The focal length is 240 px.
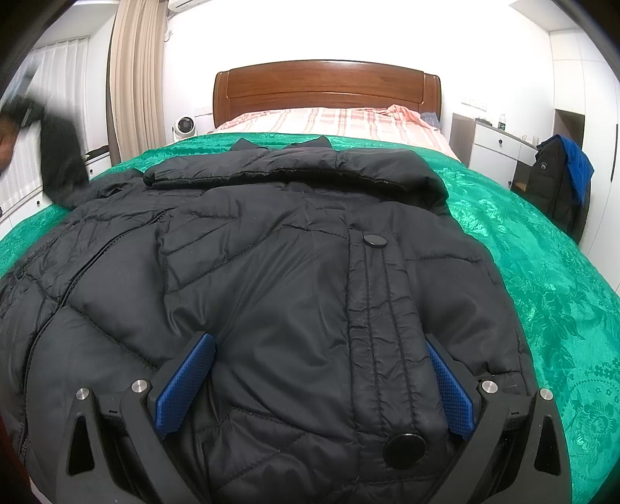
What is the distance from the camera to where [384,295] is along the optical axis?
0.330 ft

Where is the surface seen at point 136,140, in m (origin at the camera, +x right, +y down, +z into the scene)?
(-1.520, -1.064, 1.408)

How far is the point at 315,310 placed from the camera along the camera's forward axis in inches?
3.73

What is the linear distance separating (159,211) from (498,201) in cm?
48.4

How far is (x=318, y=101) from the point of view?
4.600 feet

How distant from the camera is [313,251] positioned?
119 millimetres

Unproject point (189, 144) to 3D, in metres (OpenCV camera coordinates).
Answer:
(-0.478, -0.463, 0.742)

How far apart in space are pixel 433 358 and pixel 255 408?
72 mm

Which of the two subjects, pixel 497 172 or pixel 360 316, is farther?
pixel 497 172

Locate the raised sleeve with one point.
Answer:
[62,163]

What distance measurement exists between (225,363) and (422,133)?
156.1cm

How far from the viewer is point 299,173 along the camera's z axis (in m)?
0.213

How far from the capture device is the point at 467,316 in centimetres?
9.2

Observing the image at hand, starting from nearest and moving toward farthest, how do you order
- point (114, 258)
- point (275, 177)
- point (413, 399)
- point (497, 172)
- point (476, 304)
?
1. point (413, 399)
2. point (476, 304)
3. point (114, 258)
4. point (275, 177)
5. point (497, 172)

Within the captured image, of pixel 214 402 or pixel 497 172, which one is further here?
pixel 497 172

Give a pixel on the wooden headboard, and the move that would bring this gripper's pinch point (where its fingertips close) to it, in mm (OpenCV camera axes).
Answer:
(326,89), offset (92, -1280, 1225)

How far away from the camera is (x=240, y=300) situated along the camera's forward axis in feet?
0.352

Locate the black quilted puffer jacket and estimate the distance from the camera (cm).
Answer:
(271, 291), 10.5 cm

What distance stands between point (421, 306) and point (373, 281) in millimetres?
27

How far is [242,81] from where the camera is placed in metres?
1.383
